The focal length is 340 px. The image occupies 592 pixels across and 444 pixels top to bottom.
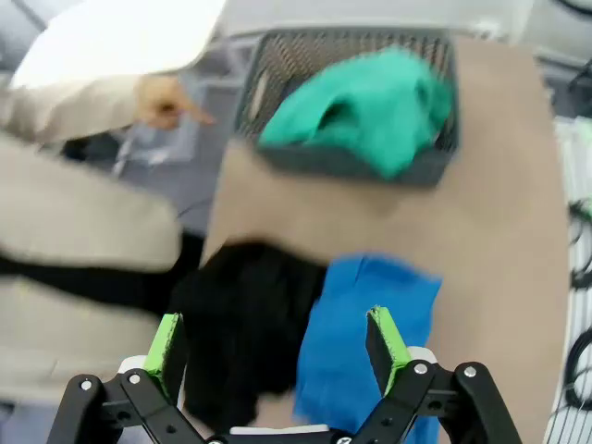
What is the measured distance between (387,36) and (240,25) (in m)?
1.722

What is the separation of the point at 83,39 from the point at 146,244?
936 millimetres

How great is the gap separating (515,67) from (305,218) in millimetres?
502

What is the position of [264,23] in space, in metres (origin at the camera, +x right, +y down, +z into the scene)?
(-0.187, -1.211, 1.780)

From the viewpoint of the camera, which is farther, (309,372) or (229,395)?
(229,395)

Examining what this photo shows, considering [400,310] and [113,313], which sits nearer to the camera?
[400,310]

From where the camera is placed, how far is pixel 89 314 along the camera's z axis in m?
0.455

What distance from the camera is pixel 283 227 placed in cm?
52.2

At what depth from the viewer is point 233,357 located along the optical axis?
16.31 inches

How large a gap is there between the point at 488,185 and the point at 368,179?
0.193 metres

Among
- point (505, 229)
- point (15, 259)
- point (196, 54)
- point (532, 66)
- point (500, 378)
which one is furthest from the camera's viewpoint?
point (196, 54)

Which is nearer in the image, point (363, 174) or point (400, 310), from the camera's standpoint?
point (400, 310)

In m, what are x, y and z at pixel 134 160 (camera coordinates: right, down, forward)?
(-0.973, -0.383, 1.854)

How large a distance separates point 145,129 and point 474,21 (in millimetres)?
1979

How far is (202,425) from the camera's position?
1.502 ft

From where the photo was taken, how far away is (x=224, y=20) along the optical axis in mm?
1771

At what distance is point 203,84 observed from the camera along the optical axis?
6.081ft

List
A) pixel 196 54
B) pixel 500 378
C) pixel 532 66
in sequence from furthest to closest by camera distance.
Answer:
1. pixel 196 54
2. pixel 532 66
3. pixel 500 378

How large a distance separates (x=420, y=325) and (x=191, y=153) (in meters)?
1.628

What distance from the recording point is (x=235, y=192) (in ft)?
1.836

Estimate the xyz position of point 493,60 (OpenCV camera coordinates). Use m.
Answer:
(0.381, -0.313, 0.511)

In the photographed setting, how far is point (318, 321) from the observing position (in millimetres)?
390

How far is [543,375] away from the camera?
0.361 meters
